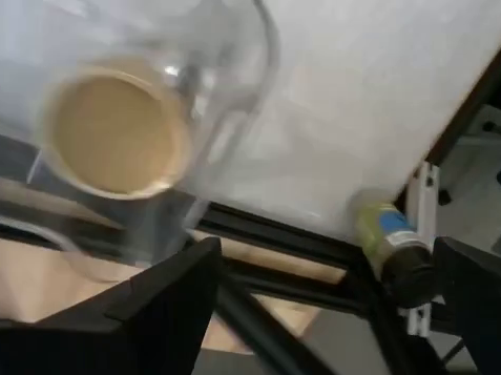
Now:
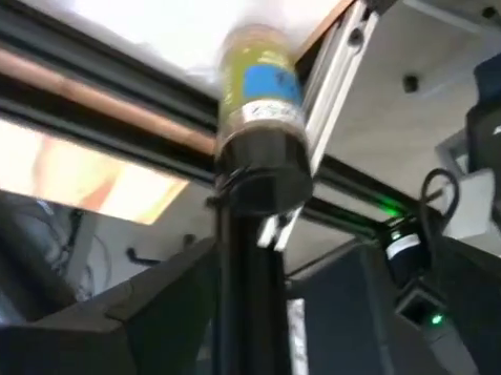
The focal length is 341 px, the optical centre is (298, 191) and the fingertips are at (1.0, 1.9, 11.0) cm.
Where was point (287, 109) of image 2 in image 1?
[412, 233]
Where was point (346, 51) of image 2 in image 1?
[427, 191]
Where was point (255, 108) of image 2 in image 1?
[395, 237]
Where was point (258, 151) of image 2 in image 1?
[409, 261]
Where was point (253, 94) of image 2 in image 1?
[389, 229]
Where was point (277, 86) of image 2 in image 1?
[400, 222]
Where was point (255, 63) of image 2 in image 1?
[381, 211]
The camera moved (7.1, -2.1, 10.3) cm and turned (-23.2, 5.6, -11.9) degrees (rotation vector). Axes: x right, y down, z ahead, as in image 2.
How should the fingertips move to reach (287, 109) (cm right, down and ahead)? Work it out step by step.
Match in image 1: (412, 233)
Lens distortion: small
Corrected for the turn = (412, 233) rotated by (23.2, -5.6, 11.9) degrees = (381, 113)
Parallax in x = 381 - 287 = 94 px
Pixels from centre = 381 - 298 = 83 px
Depth = (focal length * move right - pixels from centre * move ahead) / parallax = (341 * 7.1 - 83 * 10.3) / 94 = (2421.1 - 854.9) / 94 = 1566.2 / 94 = 16.7 cm
Right of the camera = (x - centre x) * depth / focal length = (287 - 298) * 16.7 / 341 = -0.5 cm
Down from the camera = (y - centre y) * depth / focal length = (109 - 191) * 16.7 / 341 = -4.0 cm
Offset = (right, down, depth) - fingertips = (-0.5, -4.0, 16.7) - (1.0, 1.9, 11.0) = (-1.5, -5.9, 5.7) cm
Between the fingers? no
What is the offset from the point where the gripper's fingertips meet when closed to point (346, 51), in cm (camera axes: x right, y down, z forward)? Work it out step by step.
Match in image 1: (427, 191)
Lens distortion: small
Corrected for the turn = (427, 191) rotated by (23.2, -5.6, 11.9) degrees = (409, 74)
Parallax in x = 409 - 346 = 63 px
Pixels from centre = 409 - 298 = 111 px
Depth = (focal length * move right - pixels from centre * move ahead) / parallax = (341 * 7.1 - 111 * 10.3) / 63 = (2421.1 - 1143.3) / 63 = 1277.8 / 63 = 20.3 cm
Right of the camera = (x - centre x) * depth / focal length = (346 - 298) * 20.3 / 341 = 2.9 cm
Down from the camera = (y - centre y) * depth / focal length = (51 - 191) * 20.3 / 341 = -8.3 cm
Offset = (right, down, depth) - fingertips = (2.9, -8.3, 20.3) - (1.0, 1.9, 11.0) = (1.9, -10.2, 9.3) cm
Between the fingers? no
